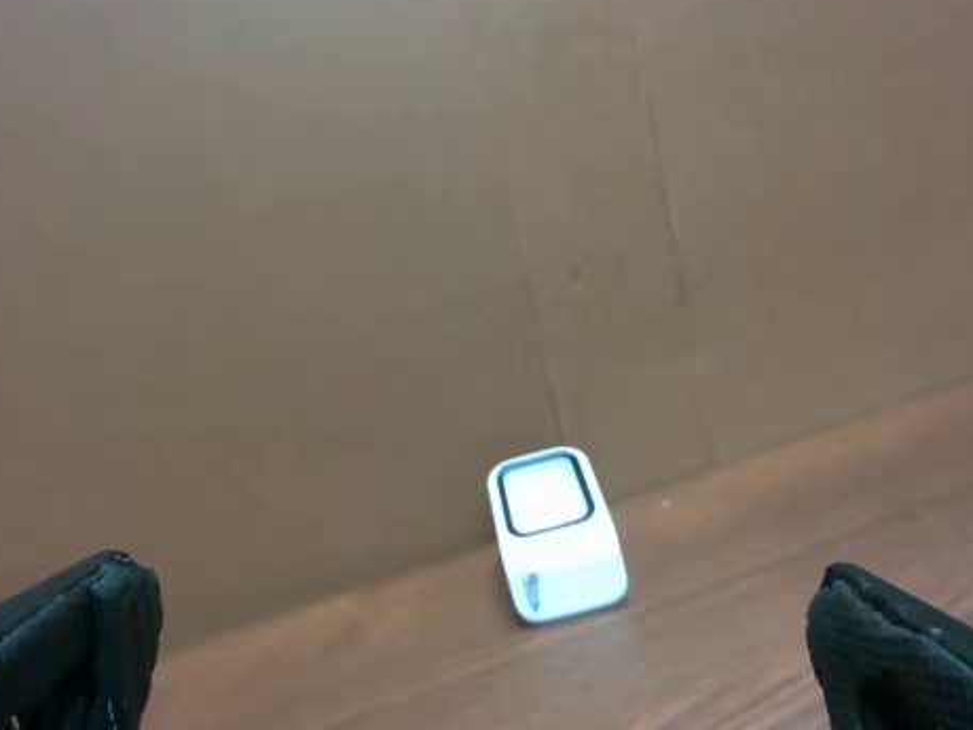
lateral gap from the fingertips to the white box scanner = Right 64 mm.
forward distance from fingertips along the gripper's pointing direction to the white box scanner = 327 mm.
